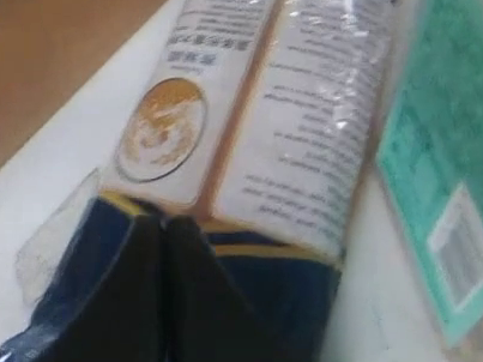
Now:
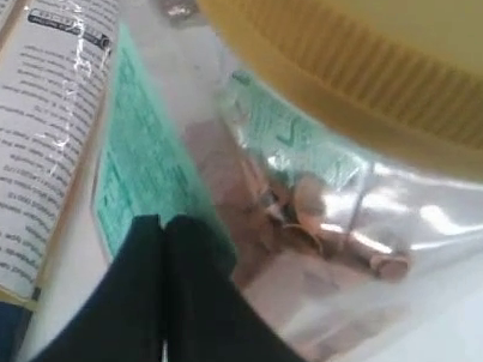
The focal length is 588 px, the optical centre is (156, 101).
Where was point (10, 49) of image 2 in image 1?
[290, 9]
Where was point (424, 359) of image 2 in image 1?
out of view
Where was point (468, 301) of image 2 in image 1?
out of view
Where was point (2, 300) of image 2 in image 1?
[313, 259]
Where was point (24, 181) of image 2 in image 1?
[320, 141]
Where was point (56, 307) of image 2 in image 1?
[363, 269]
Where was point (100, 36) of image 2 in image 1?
out of view
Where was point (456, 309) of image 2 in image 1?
out of view
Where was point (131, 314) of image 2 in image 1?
on the gripper
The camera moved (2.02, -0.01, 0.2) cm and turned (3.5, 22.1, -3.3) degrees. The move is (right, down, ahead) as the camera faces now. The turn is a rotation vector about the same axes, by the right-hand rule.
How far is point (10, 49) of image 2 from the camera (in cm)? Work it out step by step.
In image 1: (290, 9)
Lens distortion: small
With the camera's turn undone = (290, 9) rotated by (-3.5, -22.1, 3.3) degrees = (64, 48)
Shift in x = 64 - 10 = 54 px
Pixels from centre = 64 - 156 = -92 px
Depth = (focal length · move right - pixels from centre · move ahead) / shift = (588 · 2.02 - (-92) · 0.2) / 54 = (1187.76 - (-18.4)) / 54 = 1206.16 / 54 = 22.3 cm
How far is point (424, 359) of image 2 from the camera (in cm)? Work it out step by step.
In image 1: out of view, so can't triangulate
Depth ≈ 20.9 cm
